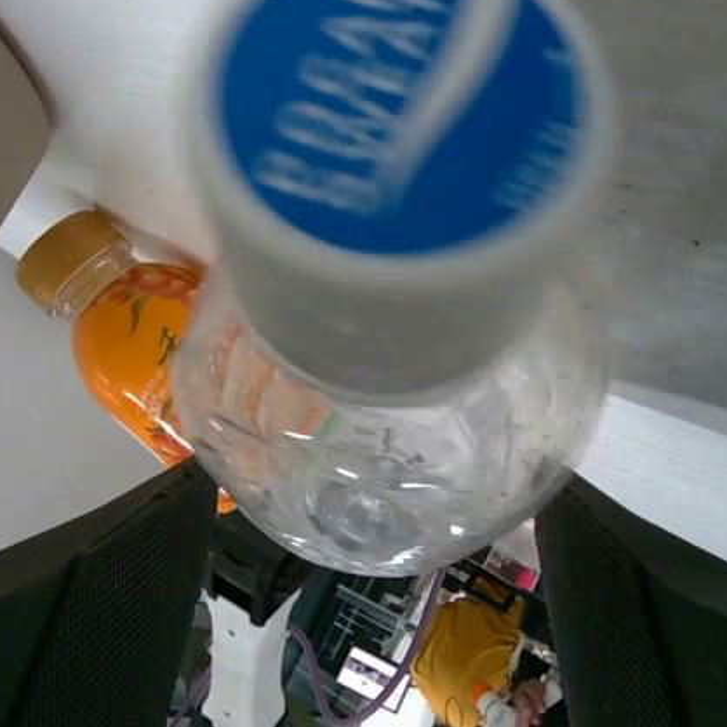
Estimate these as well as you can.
The separation between the fingertips and the cap located at (x=404, y=119) measures 0.084 meters.
